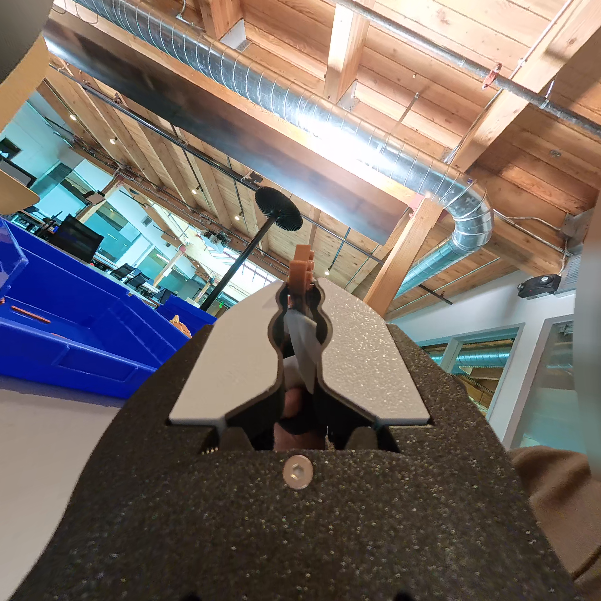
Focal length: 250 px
Which of pixel <78, 291> or pixel <308, 11> is the shorter distance from the camera?
Answer:
Pixel <78, 291>.
Tell me the distance from the camera to pixel <238, 78>.
Answer:
2.015 m.
nearer the camera? pixel <452, 529> or pixel <111, 408>
Answer:
Pixel <452, 529>.
Which one is more in the foreground, pixel <167, 41> or pixel <324, 441>?
Answer:
Pixel <324, 441>.
What is the true 3D distance from pixel <167, 41> to pixel <238, 78>?
Answer:
0.715 m.
